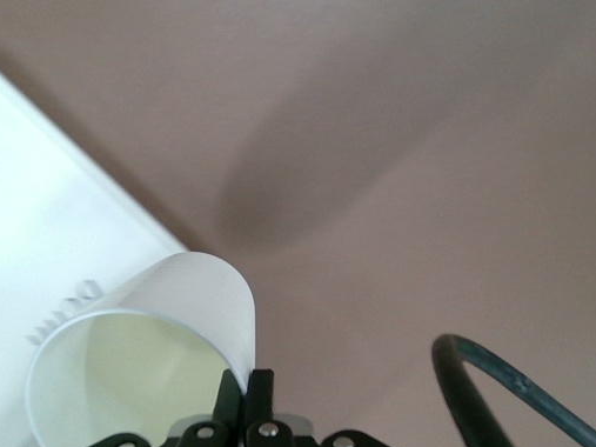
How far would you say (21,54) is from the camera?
0.813ft

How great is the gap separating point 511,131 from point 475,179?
0.123 feet

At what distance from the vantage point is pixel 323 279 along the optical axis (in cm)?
30.9

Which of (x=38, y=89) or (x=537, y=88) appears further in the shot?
(x=537, y=88)

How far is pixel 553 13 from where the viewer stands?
0.925 ft

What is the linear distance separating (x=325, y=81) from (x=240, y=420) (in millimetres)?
205

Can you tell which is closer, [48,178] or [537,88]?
[48,178]

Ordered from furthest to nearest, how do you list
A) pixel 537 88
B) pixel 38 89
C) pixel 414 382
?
pixel 414 382 > pixel 537 88 > pixel 38 89

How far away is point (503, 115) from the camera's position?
0.295 meters

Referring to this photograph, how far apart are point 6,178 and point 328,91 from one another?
0.199 meters

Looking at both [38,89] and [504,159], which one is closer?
[38,89]

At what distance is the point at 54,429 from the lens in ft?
0.467

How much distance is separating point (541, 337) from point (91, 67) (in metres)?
0.359

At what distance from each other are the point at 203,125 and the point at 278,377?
0.599 ft

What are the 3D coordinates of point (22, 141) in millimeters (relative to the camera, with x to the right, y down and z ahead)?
(-160, -48, 257)

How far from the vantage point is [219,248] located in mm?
294

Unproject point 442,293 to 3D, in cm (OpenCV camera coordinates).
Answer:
(10.2, 4.9, 32.4)

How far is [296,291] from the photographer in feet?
1.015

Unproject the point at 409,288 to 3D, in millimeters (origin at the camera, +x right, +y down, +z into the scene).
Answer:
(77, 46, 320)

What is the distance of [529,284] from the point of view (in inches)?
13.05

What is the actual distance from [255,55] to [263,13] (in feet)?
0.077

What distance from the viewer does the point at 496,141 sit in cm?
29.9

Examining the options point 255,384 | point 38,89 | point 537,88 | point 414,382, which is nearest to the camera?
point 255,384
